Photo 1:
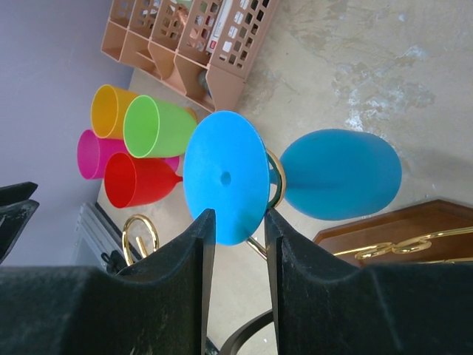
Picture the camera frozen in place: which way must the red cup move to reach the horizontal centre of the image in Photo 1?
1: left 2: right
2
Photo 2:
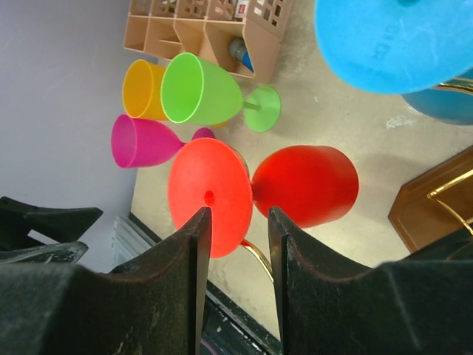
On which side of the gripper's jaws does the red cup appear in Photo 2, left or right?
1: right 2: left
1
